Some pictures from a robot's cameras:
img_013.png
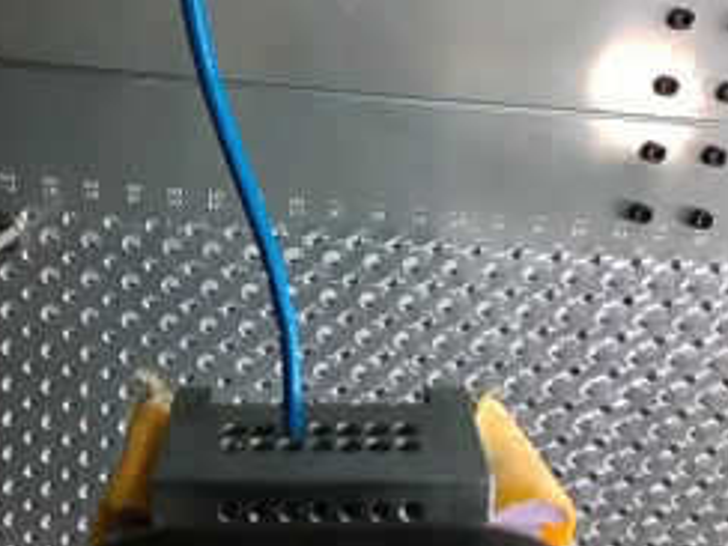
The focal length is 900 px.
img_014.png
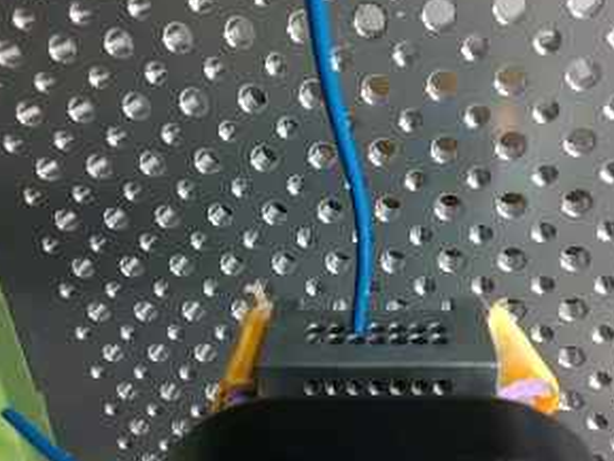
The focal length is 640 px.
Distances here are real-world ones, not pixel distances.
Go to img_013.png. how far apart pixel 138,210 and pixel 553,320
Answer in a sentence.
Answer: The direct distance between pixel 138,210 and pixel 553,320 works out to 216mm.
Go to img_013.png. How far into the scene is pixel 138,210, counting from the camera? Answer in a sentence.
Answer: The z-distance from the camera to pixel 138,210 is 434mm.
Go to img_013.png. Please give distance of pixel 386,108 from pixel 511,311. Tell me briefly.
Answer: Straight-line distance, pixel 386,108 to pixel 511,311: 121mm.
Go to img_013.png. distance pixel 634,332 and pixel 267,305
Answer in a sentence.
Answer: The Euclidean distance from pixel 634,332 to pixel 267,305 measures 188mm.
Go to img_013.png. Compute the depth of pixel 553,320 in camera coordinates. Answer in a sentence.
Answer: Looking through the camera, pixel 553,320 is about 466mm away.
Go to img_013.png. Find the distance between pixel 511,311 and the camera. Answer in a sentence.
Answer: Pixel 511,311 has a depth from the camera of 463mm.
